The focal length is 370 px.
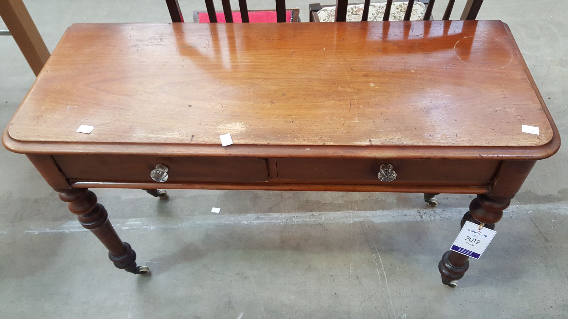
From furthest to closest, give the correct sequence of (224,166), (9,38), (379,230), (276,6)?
1. (9,38)
2. (379,230)
3. (276,6)
4. (224,166)

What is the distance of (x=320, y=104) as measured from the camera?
34.7 inches

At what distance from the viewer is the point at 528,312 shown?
1241 millimetres

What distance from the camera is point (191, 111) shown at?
88 centimetres

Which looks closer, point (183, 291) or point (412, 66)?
point (412, 66)

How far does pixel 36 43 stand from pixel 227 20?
1.00 m

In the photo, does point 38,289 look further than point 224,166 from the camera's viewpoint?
Yes

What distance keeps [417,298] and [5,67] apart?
2.54m

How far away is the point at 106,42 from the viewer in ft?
3.51

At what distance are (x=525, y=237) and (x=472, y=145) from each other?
90 centimetres

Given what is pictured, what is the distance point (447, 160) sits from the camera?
2.71 ft

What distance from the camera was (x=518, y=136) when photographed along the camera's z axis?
0.78 metres

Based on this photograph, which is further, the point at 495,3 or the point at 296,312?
the point at 495,3

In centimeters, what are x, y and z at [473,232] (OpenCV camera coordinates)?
(52, 20, 101)

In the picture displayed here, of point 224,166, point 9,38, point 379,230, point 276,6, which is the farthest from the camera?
point 9,38

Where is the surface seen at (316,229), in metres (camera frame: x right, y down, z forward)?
(0.13, 0.28, 1.48)

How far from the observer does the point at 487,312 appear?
1249mm

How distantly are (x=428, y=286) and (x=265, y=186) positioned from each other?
2.54ft

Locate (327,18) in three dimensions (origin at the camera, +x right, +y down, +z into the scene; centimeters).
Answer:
(19, -62, 162)

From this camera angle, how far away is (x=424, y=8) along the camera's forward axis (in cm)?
160

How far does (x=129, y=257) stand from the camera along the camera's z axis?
1247mm

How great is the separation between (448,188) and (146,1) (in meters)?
2.61

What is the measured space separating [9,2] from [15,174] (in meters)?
0.74
